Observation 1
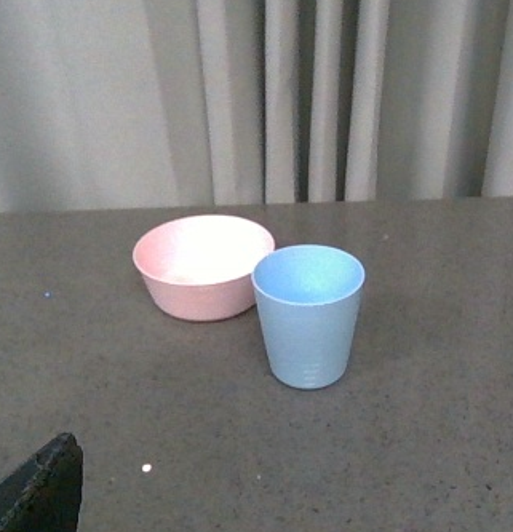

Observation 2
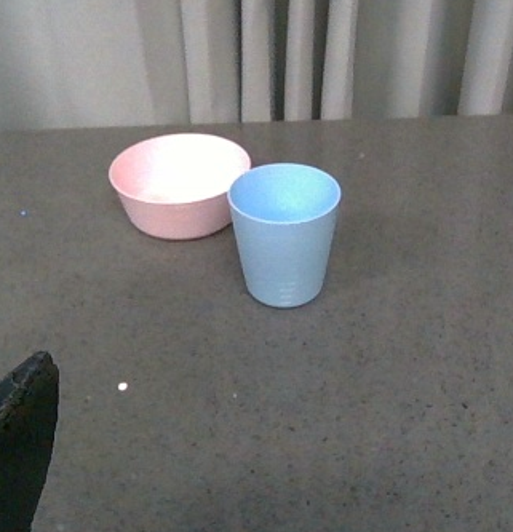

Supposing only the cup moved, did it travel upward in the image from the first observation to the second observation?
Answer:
yes
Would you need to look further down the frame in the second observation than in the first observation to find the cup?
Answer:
no
